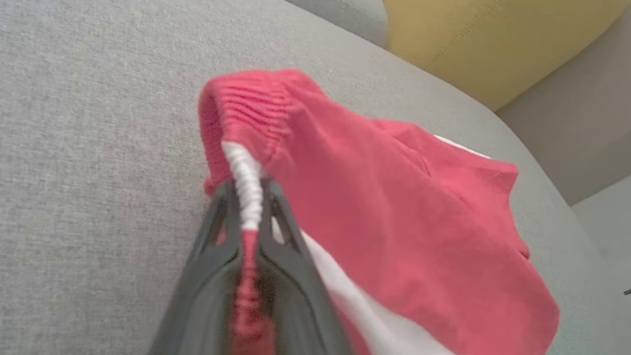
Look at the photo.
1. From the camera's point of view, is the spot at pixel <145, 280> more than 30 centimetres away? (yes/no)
No
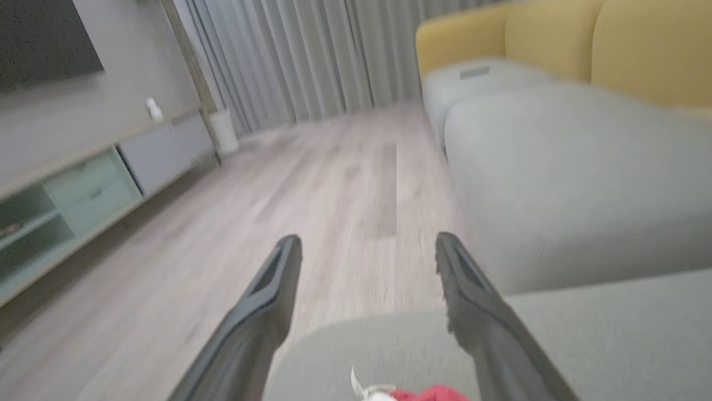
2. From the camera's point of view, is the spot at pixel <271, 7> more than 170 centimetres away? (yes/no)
Yes
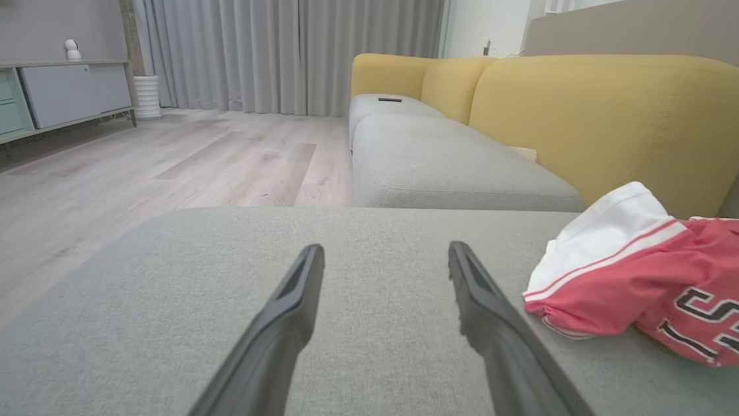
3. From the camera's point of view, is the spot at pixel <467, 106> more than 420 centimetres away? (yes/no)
No
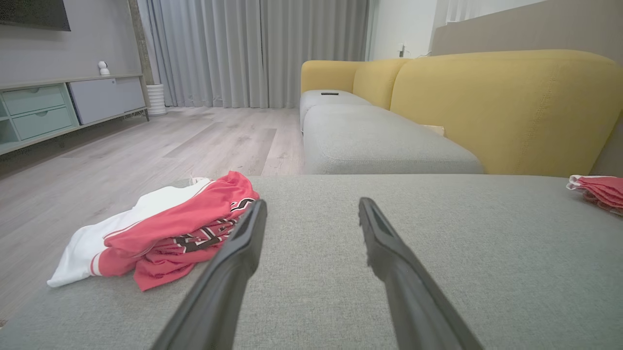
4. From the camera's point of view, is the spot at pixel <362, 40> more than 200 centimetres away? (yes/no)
Yes
